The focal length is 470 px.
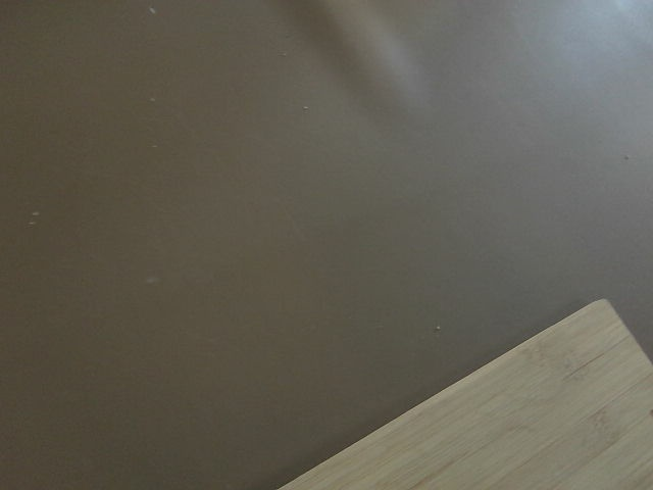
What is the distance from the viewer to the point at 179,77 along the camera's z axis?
399 mm

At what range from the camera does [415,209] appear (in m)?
0.40

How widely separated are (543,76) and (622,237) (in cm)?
18.1

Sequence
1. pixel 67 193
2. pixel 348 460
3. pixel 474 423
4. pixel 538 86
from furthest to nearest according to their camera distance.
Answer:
pixel 538 86 → pixel 67 193 → pixel 474 423 → pixel 348 460

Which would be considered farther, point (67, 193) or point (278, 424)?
point (67, 193)

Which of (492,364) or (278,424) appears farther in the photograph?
(492,364)

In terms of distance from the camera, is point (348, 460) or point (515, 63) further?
point (515, 63)

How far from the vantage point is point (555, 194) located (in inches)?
16.91

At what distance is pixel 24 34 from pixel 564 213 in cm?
48.4

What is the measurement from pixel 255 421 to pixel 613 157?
0.41m

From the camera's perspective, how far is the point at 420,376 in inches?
13.60

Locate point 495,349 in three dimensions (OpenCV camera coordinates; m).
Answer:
(0.129, 0.078, 0.363)

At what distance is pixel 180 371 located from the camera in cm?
31.6

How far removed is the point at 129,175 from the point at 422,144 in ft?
0.81

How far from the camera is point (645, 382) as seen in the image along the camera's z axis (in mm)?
357

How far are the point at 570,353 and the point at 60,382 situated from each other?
0.36 meters

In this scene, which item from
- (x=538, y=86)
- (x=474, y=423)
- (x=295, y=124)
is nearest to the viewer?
(x=474, y=423)

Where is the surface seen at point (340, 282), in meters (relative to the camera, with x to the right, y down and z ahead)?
(0.010, 0.026, 0.360)

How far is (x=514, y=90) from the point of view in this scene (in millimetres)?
467

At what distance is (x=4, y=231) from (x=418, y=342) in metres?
0.30

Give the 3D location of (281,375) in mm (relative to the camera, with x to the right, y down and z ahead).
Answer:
(-32, 88, 327)

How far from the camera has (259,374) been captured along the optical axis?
0.33 meters

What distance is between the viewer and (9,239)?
0.33m
